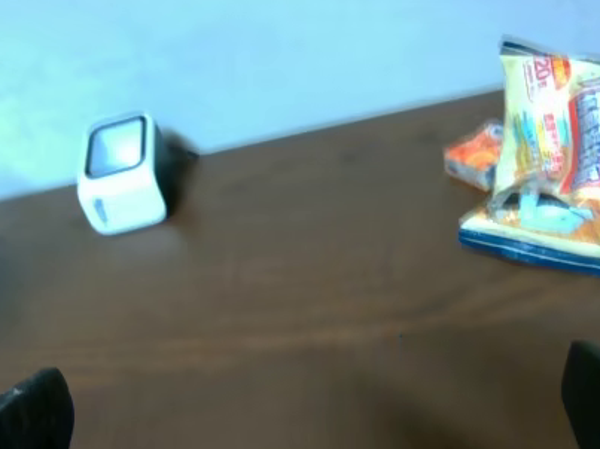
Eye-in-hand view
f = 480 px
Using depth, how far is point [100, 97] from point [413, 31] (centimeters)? Straight line: 38.3 cm.
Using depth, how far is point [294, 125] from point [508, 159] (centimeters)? Straight line: 29.4 cm.
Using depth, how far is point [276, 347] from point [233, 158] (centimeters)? Straight line: 32.0 cm.
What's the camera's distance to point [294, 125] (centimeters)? Point [294, 125] sits about 62.4 cm away.
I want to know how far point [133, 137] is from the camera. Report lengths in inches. Its depth is about 21.0 in.
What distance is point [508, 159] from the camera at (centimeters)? 40.7 cm, roughly.
